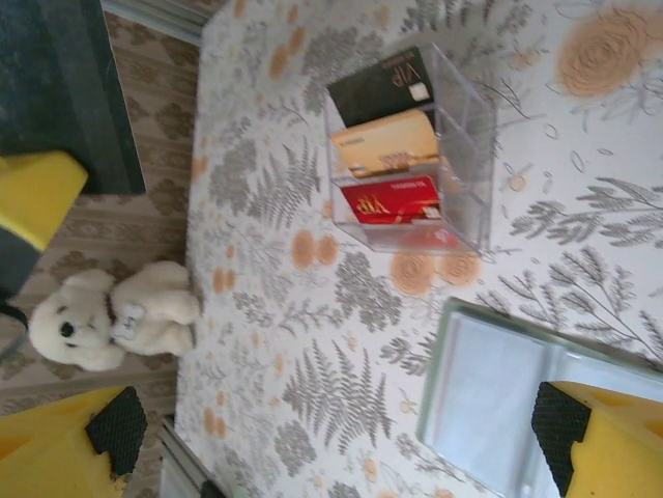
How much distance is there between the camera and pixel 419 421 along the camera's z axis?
292 mm

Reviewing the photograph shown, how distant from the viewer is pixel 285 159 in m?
0.46

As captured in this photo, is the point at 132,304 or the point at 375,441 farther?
the point at 132,304

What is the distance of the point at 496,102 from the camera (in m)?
0.26

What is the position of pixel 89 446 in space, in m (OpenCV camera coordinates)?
(-0.046, 0.037, 0.074)

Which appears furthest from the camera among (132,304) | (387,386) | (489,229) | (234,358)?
(132,304)

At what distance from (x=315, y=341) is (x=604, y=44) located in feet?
1.03

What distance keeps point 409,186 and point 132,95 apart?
0.64m

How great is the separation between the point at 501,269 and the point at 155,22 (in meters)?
0.74

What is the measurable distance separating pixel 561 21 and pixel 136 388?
0.78 metres

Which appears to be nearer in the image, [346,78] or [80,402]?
[80,402]

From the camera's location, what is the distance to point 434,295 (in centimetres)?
29.0

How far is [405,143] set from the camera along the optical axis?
0.26m

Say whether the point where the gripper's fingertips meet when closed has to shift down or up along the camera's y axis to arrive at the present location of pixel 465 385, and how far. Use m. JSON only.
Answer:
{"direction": "down", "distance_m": 0.053}

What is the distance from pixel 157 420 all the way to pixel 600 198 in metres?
0.78

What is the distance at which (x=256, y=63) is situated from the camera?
21.09 inches

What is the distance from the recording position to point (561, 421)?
3.29 inches

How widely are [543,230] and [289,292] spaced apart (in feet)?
0.89

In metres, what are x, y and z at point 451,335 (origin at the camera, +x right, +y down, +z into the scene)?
(0.079, 0.059, 0.275)

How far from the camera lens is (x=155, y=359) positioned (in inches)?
28.78

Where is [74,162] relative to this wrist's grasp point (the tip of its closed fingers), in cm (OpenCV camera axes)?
(-11.2, -7.2, 7.6)

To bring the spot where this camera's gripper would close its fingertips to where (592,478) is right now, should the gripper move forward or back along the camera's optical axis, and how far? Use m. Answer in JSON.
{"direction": "back", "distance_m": 0.018}

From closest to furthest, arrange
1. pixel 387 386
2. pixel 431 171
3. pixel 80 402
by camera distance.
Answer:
pixel 80 402
pixel 431 171
pixel 387 386

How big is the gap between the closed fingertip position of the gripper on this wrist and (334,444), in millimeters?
306

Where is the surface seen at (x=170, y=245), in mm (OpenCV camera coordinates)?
(-303, -6, 745)

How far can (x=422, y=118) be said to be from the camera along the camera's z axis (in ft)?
0.77

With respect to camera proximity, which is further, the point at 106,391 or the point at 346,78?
the point at 346,78
